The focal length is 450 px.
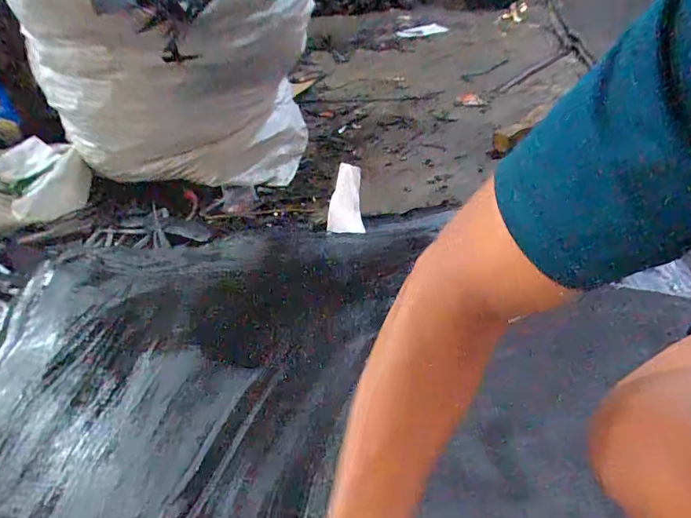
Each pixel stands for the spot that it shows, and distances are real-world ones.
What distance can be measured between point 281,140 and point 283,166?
6.1 cm

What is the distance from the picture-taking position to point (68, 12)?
722mm

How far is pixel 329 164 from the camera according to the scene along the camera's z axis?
114.0 cm

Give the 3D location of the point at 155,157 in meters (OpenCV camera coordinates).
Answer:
(-0.407, -0.217, 0.944)

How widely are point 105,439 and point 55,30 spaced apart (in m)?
0.70

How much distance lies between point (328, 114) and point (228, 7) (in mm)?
511

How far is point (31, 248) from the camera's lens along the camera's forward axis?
33.87 inches

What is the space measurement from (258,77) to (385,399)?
934 mm

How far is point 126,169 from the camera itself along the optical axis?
1008 mm

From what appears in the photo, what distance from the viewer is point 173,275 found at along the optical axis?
771 mm

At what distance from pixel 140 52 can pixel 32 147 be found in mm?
453

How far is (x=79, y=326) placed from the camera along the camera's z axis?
700mm

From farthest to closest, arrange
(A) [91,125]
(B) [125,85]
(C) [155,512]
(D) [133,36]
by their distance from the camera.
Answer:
(A) [91,125] → (B) [125,85] → (D) [133,36] → (C) [155,512]

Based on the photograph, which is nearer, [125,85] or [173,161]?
[125,85]

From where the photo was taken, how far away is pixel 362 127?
1.28m

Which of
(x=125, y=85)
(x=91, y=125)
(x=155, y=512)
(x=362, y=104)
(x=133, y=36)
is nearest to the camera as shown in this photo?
(x=155, y=512)

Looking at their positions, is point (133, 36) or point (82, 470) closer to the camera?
point (82, 470)

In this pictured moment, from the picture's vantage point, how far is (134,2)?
0.73 m

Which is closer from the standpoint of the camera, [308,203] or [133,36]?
[133,36]

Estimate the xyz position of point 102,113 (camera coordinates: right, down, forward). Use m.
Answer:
(-0.494, -0.296, 0.891)

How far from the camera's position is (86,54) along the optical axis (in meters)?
0.79

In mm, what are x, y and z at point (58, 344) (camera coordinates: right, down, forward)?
(-443, 131, 674)

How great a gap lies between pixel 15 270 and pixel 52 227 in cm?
13.1
